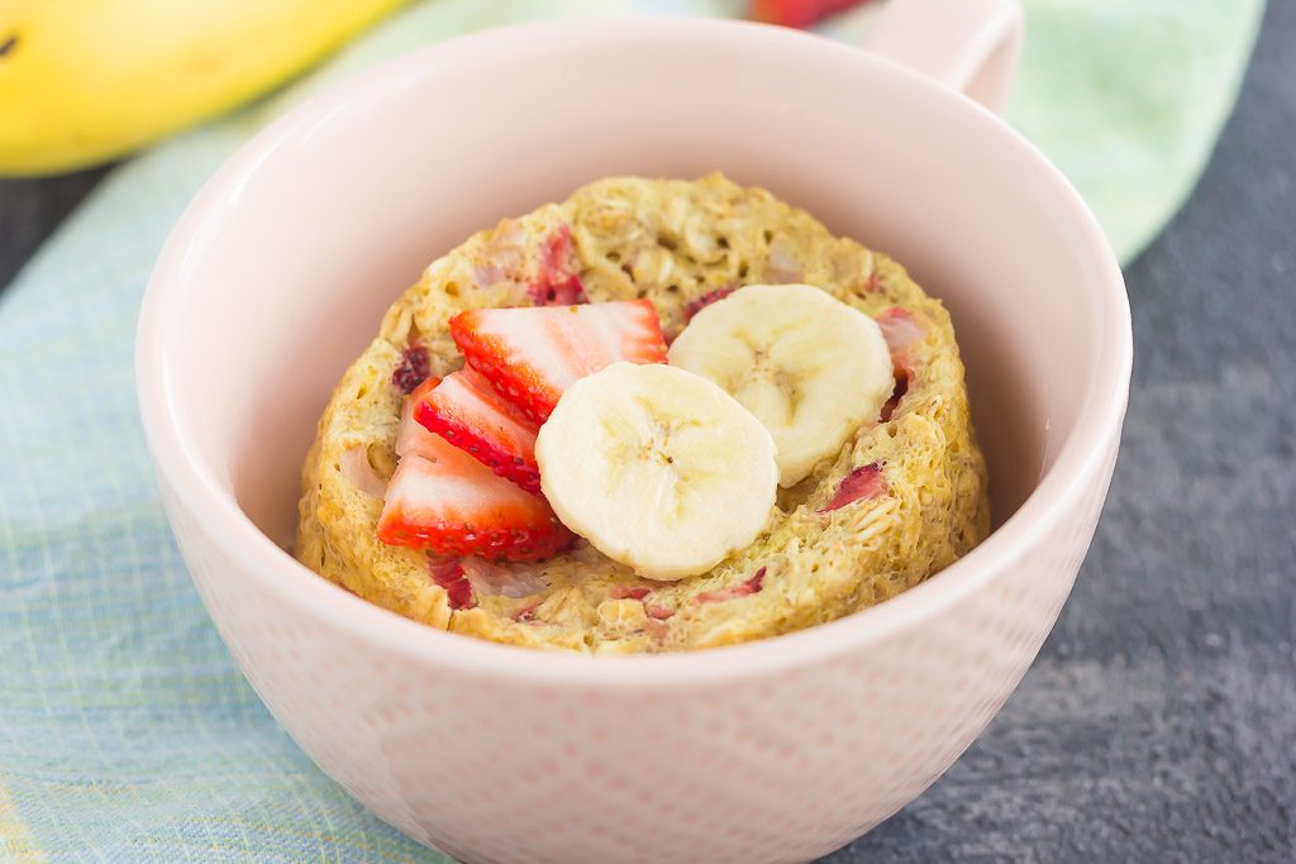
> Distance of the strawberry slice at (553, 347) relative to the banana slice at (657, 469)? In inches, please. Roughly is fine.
Approx. 1in.
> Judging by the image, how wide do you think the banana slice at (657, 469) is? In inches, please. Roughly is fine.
Approx. 1in.
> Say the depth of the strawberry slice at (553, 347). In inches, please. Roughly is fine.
Approx. 11in.
